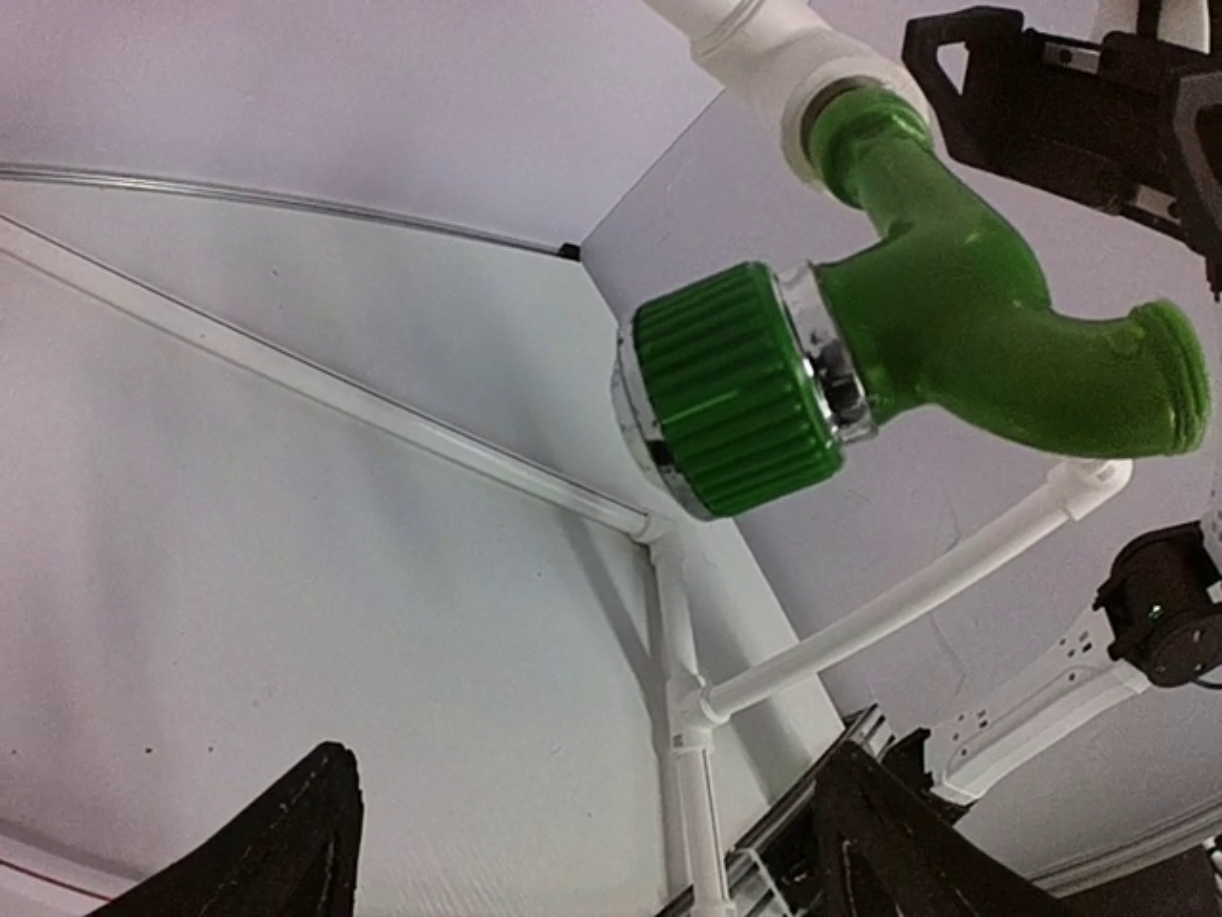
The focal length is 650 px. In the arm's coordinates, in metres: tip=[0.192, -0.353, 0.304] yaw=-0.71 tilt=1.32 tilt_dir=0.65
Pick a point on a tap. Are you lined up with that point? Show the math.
Tap: at (955, 316)
Spot straight below the gripper: (236, 865)
Offset right in the image ≈ 0.001 m
Offset up in the image ≈ 0.039 m
Image right, in the arm's axes = (cos(yaw), sin(yaw)) = (cos(-0.71), sin(-0.71)) = (0.758, -0.652)
Image up, in the arm's axes = (-sin(yaw), cos(yaw)) = (0.652, 0.758)
Move = offset right * image right + offset up * image up = 0.001 * (0.758, -0.652) + 0.039 * (0.652, 0.758) = (0.026, 0.029) m
Target = tip + move = (0.192, -0.353) + (0.026, 0.029) = (0.218, -0.324) m
Distance to move = sqrt(0.026^2 + 0.029^2) = 0.039 m
Lined up (within 0.02 m)? 0.039 >= 0.02, so no
